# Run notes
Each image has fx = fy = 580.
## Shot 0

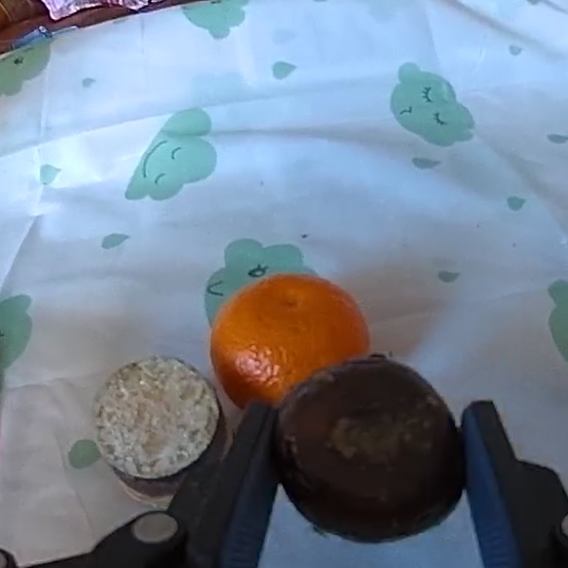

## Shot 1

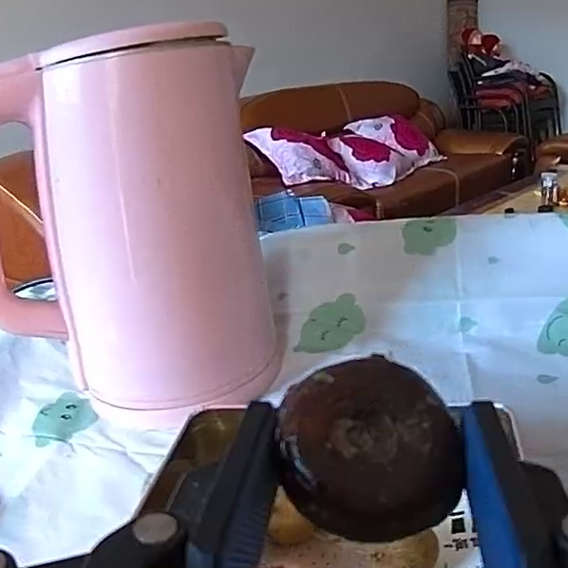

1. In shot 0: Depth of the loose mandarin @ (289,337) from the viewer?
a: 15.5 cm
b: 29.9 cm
a
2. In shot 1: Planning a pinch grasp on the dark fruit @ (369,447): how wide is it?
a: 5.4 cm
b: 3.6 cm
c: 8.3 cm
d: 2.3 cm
b
